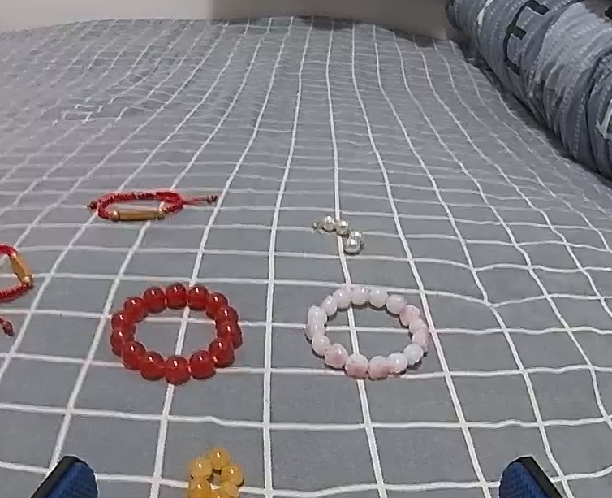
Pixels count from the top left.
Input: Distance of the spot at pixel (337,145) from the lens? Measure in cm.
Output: 59.5 cm.
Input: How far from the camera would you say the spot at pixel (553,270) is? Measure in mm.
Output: 361 mm.
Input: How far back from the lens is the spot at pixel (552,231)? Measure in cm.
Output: 41.4 cm.
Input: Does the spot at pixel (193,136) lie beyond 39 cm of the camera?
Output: Yes.
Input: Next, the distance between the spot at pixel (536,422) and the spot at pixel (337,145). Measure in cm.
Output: 42.7 cm.
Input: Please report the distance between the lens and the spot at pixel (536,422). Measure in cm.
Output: 23.7 cm.
